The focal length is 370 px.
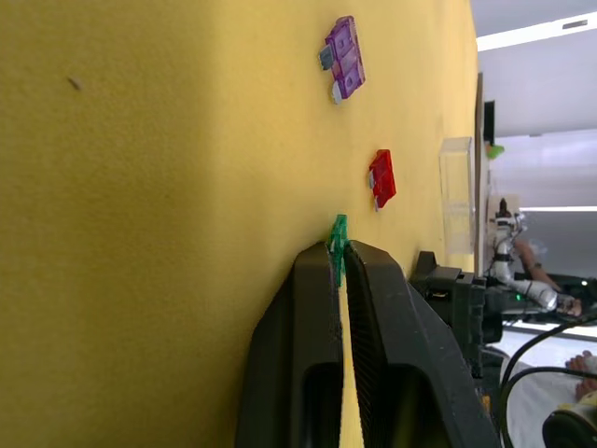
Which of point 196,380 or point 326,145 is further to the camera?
point 326,145

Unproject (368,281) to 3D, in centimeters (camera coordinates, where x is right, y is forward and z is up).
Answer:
(1.3, 7.2, -1.2)

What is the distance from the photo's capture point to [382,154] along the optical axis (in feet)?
0.483

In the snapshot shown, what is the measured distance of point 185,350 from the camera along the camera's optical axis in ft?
0.212

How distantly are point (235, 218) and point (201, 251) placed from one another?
1.1cm

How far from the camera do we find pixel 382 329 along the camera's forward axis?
61 mm

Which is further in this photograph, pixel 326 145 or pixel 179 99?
pixel 326 145

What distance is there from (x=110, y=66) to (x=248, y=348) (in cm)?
5.7

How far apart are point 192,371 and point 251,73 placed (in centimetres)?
6.2

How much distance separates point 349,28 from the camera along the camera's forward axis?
4.24 inches

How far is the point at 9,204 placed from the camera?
0.044 meters

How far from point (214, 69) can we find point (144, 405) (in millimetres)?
61

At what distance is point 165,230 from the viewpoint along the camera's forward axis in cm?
6.2

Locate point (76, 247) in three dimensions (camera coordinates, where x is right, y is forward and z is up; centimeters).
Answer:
(-3.1, 5.1, -0.4)

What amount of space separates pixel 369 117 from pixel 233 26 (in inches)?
3.11

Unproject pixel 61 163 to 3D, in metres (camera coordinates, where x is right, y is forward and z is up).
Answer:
(-0.032, 0.049, 0.008)

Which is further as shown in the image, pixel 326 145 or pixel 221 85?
pixel 326 145

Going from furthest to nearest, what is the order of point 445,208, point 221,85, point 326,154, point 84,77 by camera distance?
point 445,208 → point 326,154 → point 221,85 → point 84,77

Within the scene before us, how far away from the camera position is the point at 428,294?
199 millimetres

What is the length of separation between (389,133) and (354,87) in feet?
0.176

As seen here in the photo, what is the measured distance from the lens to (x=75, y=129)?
5.0 centimetres

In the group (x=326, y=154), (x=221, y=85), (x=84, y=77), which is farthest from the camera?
(x=326, y=154)

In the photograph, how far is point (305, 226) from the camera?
0.098m
